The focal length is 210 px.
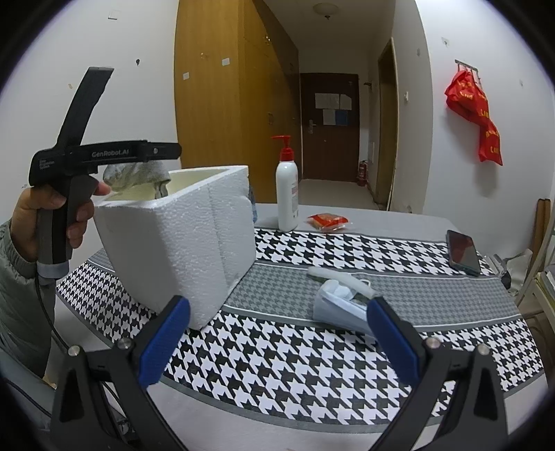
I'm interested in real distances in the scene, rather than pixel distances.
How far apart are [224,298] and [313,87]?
394.2cm

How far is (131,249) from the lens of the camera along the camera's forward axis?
0.196 metres

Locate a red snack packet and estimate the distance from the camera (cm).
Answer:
(328, 221), 44.1 cm

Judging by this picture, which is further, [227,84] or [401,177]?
[401,177]

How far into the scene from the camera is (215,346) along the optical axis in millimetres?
215

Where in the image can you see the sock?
(139, 175)

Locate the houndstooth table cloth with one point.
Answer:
(295,361)

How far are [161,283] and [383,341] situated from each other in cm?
21.3

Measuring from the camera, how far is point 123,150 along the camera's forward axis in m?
0.129

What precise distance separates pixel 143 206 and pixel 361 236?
393 millimetres

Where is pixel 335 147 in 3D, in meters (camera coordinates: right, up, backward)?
(1.036, 1.593, -3.491)

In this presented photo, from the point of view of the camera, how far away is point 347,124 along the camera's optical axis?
126.99 inches

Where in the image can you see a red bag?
(475, 111)

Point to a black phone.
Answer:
(463, 252)

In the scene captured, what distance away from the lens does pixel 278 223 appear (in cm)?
45.8

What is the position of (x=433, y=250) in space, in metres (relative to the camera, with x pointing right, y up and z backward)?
(0.322, -0.030, -0.355)

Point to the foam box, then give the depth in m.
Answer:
(180, 239), 0.184 m

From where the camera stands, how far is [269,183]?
2091mm

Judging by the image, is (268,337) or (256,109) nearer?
(268,337)

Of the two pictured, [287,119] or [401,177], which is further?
[287,119]

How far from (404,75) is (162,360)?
2.080 m

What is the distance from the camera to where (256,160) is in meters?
1.685

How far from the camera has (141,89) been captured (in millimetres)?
966
